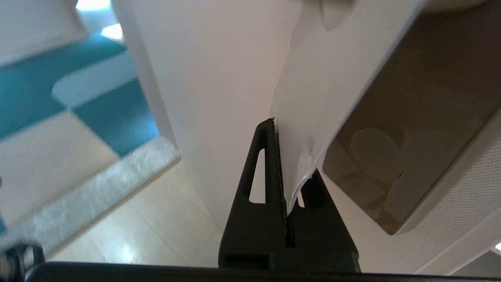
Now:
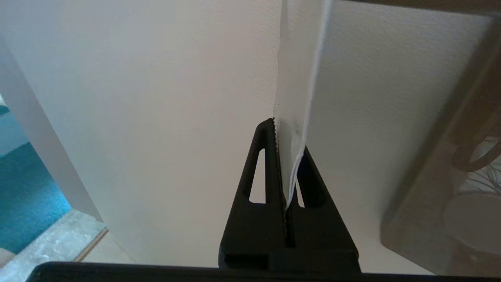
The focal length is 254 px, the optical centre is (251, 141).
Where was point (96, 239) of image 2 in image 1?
[173, 162]
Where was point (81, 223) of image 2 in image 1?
[164, 146]
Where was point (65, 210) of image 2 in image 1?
[155, 135]
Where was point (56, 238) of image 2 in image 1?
[146, 154]
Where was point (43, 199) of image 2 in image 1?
[142, 123]
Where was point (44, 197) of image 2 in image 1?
[142, 122]
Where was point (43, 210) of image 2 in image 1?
[141, 131]
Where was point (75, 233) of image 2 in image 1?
[159, 153]
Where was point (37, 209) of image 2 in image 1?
[137, 130]
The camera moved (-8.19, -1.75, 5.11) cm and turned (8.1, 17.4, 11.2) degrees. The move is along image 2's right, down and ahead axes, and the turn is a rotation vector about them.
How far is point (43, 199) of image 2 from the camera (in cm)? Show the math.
Match in image 1: (142, 123)
Lens distortion: small
Corrected for the turn = (142, 123) rotated by (-8.1, -17.4, -11.2) degrees = (34, 194)
Parallax in x = 34 − 43 = -9 px, too small to triangulate
Depth by eye ≈ 131.7 cm
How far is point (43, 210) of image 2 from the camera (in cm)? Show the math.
Match in image 1: (141, 131)
Lens distortion: small
Corrected for the turn = (141, 131) rotated by (-8.1, -17.4, -11.2) degrees = (34, 204)
Parallax in x = 34 − 43 = -9 px, too small to triangulate
Depth by eye ≈ 125.8 cm
